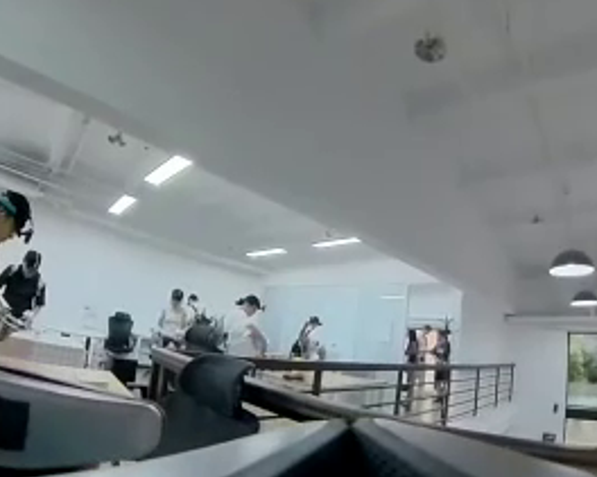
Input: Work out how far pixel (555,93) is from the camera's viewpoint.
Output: approximately 2.64 metres
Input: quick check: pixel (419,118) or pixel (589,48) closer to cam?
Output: pixel (589,48)
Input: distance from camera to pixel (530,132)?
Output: approximately 3.21 metres
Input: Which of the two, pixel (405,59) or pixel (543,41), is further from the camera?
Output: pixel (405,59)
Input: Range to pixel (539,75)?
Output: approximately 2.52 metres
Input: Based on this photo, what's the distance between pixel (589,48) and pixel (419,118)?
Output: approximately 1.85 metres
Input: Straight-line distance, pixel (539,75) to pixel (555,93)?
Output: approximately 0.31 metres
